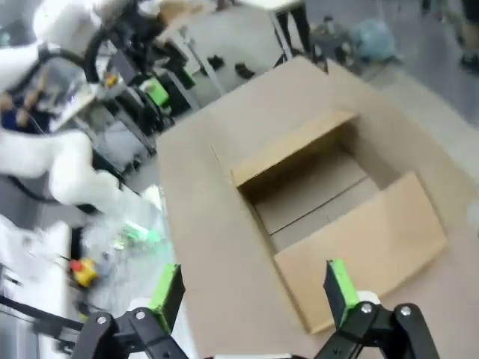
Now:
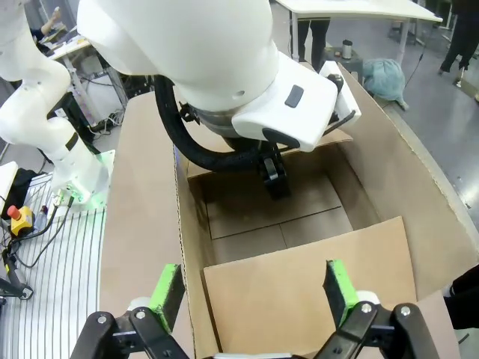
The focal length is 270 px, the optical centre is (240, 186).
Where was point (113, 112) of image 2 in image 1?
[136, 153]
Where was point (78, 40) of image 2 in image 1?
[81, 96]
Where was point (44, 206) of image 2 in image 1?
[104, 253]
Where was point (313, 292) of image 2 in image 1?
[360, 250]
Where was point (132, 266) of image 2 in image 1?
[209, 278]
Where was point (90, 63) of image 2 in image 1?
[99, 114]
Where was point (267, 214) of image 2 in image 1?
[308, 201]
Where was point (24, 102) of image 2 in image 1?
[66, 170]
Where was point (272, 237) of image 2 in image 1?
[318, 218]
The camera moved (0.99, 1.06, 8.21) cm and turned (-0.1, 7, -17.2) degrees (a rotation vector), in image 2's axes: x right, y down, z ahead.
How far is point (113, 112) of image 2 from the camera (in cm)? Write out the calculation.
In image 1: (136, 153)
Lens distortion: too large to triangulate
Estimated depth ~ 210.5 cm
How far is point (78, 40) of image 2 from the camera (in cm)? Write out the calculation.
In image 1: (81, 96)
Lens distortion: too large to triangulate
Estimated depth ~ 170.3 cm
